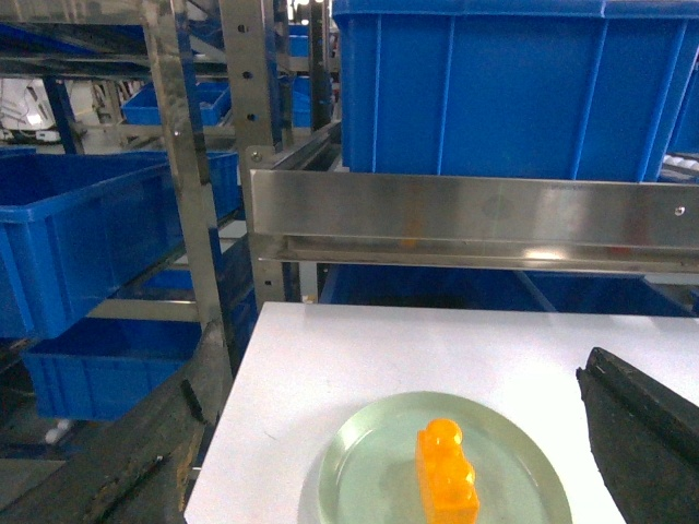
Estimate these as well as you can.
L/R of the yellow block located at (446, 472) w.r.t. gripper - Right.
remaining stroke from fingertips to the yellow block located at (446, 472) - 4.4 in.
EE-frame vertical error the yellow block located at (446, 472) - Down: 7.8 in.
